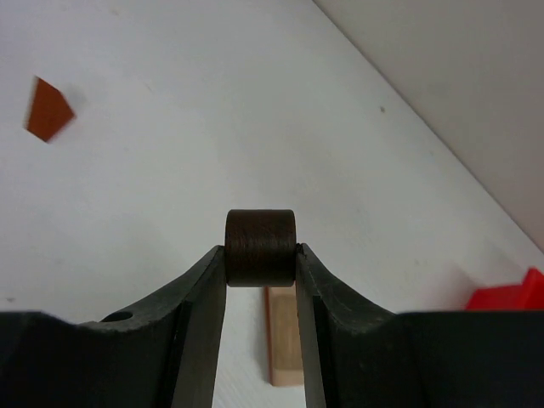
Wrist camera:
Question: depth from camera for the spot at (365, 286)
(Unit: inches)
Answer: 13.8 inches

Question: depth from camera for the spot at (231, 215)
(Unit: inches)
Answer: 5.8 inches

Question: depth from camera for the spot at (466, 188)
(Unit: inches)
Answer: 16.3 inches

Question: depth from camera for the spot at (527, 132)
(Unit: inches)
Answer: 13.7 inches

Question: depth from camera for the spot at (36, 239)
(Unit: inches)
Answer: 12.2 inches

Question: depth from camera for the spot at (59, 385)
(Unit: inches)
Answer: 1.6 inches

Question: What's the depth to the spot at (317, 155)? (Unit: inches)
Answer: 15.4 inches

